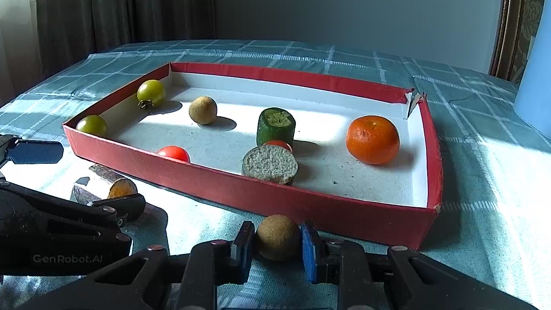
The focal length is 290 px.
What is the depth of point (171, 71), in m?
0.369
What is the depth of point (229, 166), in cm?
22.9
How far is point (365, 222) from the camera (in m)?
0.157
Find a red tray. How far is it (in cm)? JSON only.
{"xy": [342, 208], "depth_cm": 15.6}
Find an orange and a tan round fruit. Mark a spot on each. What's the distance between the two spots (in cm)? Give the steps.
Orange: pixel (372, 139), depth ≈ 21.8 cm
Tan round fruit: pixel (278, 236), depth ≈ 13.4 cm
Difference in the image plane ≈ 9.1 cm
Depth difference = 21.8 - 13.4 = 8.4 cm
Straight-line distance = √(difference in the image plane² + depth difference²) = √(9.1² + 8.4²) = 12.4 cm
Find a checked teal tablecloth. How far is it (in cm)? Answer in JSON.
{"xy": [510, 173], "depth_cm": 22.0}
